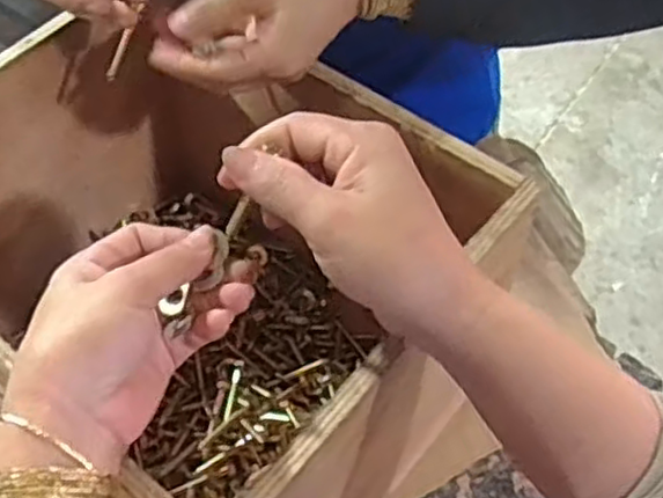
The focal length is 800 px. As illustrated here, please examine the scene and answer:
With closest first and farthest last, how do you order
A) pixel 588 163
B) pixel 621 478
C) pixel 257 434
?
pixel 621 478
pixel 257 434
pixel 588 163

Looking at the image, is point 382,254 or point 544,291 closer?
point 382,254

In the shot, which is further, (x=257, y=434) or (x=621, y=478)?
(x=257, y=434)

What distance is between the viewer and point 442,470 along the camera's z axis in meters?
0.59

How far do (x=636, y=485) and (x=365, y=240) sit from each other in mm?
142

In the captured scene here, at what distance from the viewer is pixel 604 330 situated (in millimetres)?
1600

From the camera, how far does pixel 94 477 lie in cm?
29.8

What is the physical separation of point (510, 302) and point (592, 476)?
75 millimetres

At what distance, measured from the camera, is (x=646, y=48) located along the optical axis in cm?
212.3

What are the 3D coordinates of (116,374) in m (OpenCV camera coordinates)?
(-0.085, 0.050, 0.316)

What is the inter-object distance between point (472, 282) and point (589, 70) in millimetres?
1869

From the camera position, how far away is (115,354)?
0.32 metres

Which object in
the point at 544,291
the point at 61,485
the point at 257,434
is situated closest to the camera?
the point at 61,485

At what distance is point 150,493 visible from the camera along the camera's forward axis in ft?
1.11

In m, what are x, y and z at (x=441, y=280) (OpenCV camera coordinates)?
(0.043, 0.012, 0.316)

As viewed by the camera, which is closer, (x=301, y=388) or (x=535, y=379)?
(x=535, y=379)

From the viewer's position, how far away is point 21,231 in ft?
1.94

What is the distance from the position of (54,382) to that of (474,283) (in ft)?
0.56

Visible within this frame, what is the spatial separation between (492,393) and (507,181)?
0.494 feet

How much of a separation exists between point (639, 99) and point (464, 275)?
185.4 centimetres

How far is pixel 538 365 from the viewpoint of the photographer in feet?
1.05

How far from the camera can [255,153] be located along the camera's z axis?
33.9 centimetres

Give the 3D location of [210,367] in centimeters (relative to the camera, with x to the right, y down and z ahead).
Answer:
(-8.7, 8.5, 57.0)
